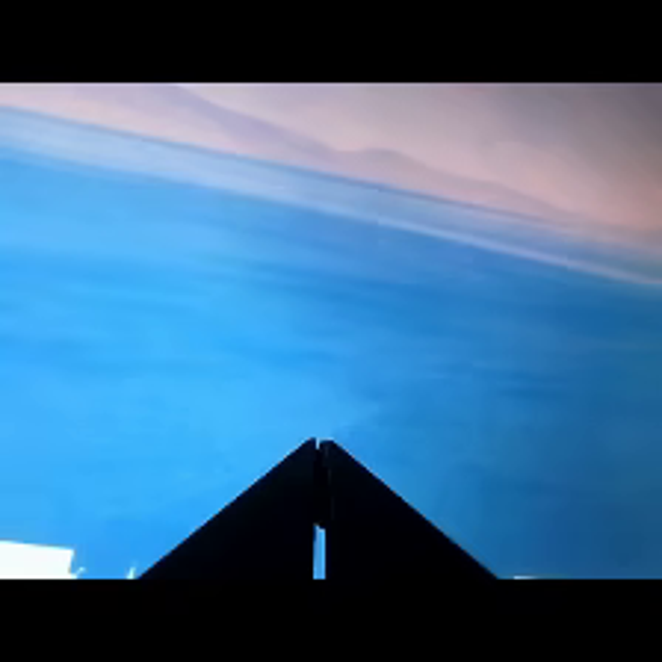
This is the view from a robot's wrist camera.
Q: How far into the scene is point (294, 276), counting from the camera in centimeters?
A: Approx. 52.8 cm.
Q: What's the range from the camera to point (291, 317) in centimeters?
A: Approx. 52.3 cm.
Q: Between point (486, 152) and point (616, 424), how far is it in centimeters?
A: Approx. 24.6 cm.
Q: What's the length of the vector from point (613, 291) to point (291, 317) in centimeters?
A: Approx. 27.8 cm.
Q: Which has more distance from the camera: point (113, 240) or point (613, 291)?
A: Point (613, 291).
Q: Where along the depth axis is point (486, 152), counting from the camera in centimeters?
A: Approx. 57.6 cm.
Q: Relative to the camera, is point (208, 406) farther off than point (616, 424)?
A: No.
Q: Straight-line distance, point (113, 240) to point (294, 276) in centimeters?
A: Approx. 13.1 cm.
